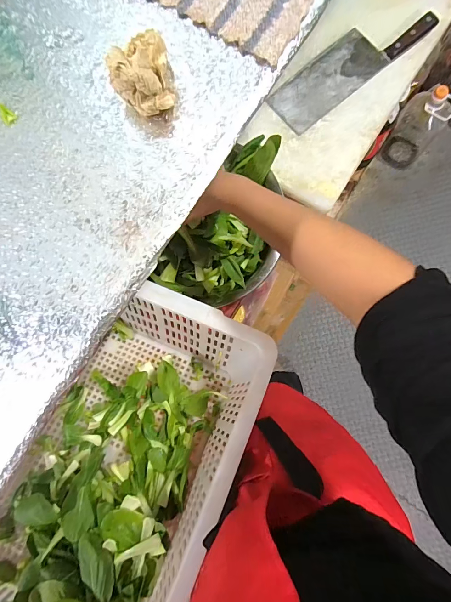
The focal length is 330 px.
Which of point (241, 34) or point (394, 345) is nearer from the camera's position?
point (241, 34)

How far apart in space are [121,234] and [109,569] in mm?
514

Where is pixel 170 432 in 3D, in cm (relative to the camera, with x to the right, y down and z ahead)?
(-10.0, 23.7, 59.2)

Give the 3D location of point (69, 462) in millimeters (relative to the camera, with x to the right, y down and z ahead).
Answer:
(-271, 279, 568)

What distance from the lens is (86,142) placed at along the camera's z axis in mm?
205

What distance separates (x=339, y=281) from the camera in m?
0.294

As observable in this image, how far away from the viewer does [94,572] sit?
462mm

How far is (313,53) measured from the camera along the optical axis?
2.225 ft

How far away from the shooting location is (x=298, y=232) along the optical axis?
12.39 inches

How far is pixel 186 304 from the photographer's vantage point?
0.506 metres

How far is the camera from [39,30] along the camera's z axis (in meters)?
0.220

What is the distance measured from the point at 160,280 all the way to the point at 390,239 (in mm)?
1281

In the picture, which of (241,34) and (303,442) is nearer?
(241,34)

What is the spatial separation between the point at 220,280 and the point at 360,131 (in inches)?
16.32

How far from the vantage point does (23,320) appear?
7.70 inches

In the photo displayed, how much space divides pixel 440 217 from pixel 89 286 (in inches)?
65.45

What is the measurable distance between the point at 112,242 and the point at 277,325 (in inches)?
39.26

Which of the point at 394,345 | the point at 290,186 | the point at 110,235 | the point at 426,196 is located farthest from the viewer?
the point at 426,196

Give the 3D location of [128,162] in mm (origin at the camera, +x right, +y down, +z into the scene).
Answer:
(-59, -84, 200)

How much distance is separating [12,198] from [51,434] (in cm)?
54.4

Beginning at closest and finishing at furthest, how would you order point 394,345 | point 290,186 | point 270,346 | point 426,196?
point 394,345 → point 270,346 → point 290,186 → point 426,196

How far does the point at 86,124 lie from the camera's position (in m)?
0.206
